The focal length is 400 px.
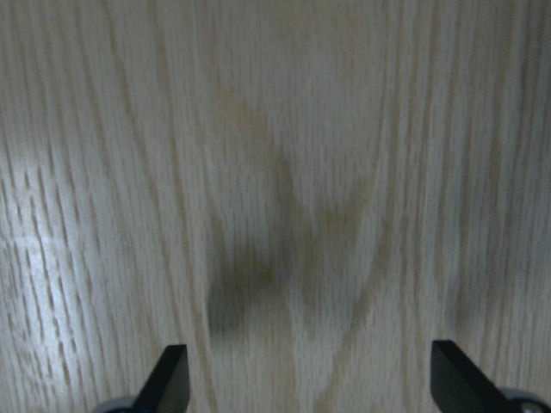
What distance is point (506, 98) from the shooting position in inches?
6.60

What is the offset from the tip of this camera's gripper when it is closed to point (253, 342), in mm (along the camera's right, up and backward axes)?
(-23, -5, -27)

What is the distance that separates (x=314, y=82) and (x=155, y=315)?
124 mm

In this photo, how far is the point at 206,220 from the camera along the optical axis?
0.577ft

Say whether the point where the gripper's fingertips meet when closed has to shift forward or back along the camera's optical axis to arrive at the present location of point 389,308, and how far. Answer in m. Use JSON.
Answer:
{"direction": "forward", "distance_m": 0.026}

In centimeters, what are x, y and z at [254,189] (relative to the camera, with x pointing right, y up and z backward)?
(-1.0, 0.8, -17.5)

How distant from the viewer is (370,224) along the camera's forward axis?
7.08 inches

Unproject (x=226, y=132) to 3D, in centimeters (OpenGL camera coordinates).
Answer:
(-2.1, 3.2, -16.9)

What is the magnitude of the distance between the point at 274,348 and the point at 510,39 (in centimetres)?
16.9

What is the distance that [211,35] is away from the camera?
0.527 feet

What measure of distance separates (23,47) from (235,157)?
93mm

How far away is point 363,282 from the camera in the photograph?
184 millimetres

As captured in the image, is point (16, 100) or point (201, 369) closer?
point (16, 100)

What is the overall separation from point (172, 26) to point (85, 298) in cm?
12.2

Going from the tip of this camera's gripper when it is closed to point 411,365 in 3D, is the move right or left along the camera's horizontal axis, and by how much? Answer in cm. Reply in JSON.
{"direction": "right", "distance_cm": 5.3}

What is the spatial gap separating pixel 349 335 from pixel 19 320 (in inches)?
5.84

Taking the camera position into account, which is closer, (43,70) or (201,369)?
(43,70)

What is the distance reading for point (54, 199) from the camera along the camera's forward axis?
168 millimetres

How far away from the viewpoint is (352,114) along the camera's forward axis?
170mm

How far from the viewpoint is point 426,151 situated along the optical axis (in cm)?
17.4

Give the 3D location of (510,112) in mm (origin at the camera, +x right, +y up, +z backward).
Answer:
(99, 41, -169)

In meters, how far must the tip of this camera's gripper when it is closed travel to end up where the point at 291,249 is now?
0.044

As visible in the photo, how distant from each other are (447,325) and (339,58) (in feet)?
0.431

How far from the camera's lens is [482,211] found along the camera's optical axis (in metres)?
0.177
